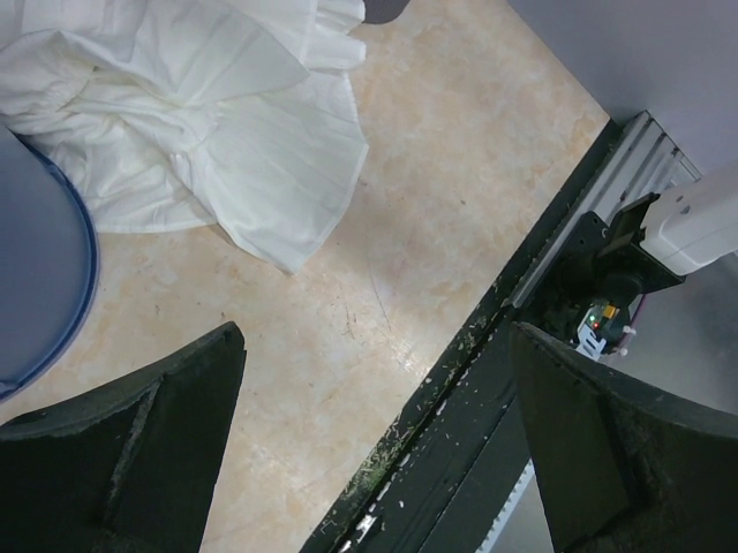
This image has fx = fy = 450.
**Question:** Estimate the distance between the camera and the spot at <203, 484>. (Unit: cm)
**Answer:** 11.5 cm.

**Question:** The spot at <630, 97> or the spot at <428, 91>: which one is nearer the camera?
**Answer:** The spot at <428, 91>.

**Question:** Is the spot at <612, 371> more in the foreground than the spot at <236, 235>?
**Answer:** Yes.

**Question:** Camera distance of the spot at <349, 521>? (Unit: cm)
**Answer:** 40.8 cm.

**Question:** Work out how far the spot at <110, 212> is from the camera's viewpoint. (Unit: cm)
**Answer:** 38.6 cm.

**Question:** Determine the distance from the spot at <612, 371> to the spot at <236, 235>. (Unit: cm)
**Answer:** 36.6 cm.

